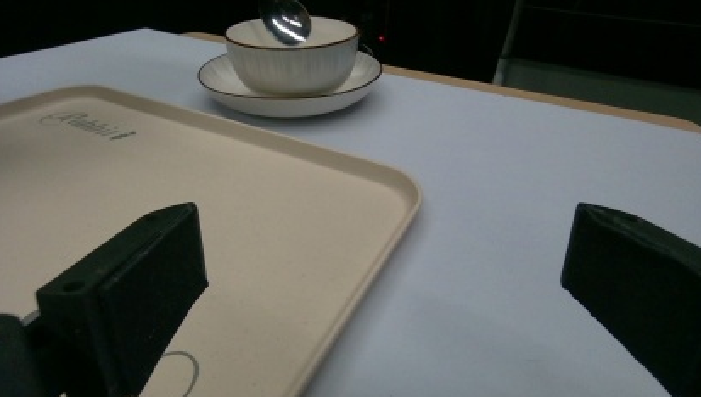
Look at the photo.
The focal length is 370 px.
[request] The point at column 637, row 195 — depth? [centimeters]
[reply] About 24.9 cm.
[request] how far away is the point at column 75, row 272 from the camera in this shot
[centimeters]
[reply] It's 6.1 cm away.
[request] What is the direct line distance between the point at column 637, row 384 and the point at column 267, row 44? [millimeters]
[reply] About 353 mm, straight-line.
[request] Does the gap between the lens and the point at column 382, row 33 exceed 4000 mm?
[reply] no
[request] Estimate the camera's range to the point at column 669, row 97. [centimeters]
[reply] Maybe 129.8 cm.
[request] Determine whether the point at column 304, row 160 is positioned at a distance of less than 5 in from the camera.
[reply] no
